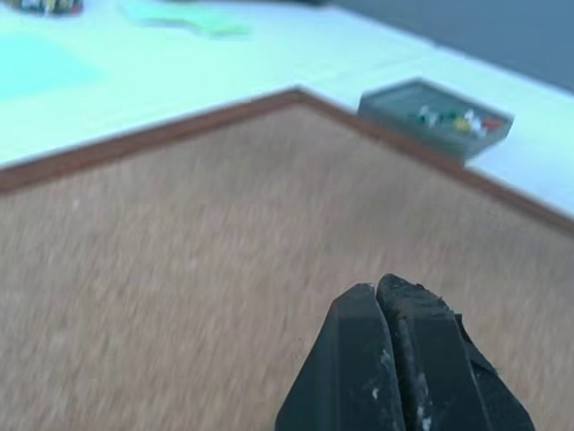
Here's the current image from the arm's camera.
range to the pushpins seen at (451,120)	0.389m
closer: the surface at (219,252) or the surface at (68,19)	the surface at (219,252)
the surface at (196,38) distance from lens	0.477m
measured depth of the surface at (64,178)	0.239m
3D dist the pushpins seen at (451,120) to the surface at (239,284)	0.258m
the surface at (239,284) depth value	0.194m
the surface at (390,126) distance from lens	0.369m
